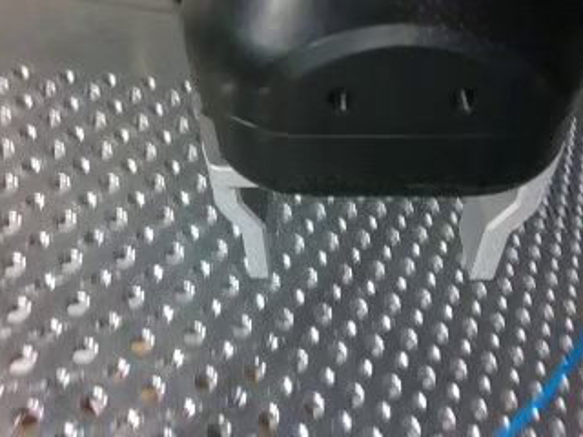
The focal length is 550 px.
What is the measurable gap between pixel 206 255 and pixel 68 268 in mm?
56

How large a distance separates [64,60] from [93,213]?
0.320ft

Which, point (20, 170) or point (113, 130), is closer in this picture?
point (20, 170)

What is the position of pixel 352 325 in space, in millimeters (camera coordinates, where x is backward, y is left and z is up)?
(-253, -28, -49)

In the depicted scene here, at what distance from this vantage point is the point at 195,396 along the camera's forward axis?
0.209 metres

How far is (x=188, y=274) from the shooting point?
0.787 ft

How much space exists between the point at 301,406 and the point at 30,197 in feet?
0.461

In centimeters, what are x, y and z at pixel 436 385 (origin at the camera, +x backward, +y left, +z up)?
(-24.9, -6.6, -7.7)

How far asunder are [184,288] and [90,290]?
37 mm

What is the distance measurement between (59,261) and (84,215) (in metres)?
0.025

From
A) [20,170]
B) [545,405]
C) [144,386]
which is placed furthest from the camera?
[545,405]

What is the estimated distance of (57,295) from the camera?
21.5 cm

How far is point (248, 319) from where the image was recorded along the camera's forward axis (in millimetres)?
236

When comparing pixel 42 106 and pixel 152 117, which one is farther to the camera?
pixel 152 117

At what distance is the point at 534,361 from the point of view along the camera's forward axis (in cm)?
27.9

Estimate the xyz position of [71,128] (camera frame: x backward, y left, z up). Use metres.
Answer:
(-0.268, 0.102, 0.042)

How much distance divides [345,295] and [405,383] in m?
0.048

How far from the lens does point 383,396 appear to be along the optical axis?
0.236 metres

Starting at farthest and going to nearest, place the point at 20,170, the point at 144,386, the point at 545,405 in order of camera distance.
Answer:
the point at 545,405 > the point at 20,170 > the point at 144,386

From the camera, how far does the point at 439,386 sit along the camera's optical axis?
0.815ft

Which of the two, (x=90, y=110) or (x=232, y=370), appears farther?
(x=90, y=110)

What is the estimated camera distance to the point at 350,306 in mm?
259

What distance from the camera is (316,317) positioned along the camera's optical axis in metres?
0.248
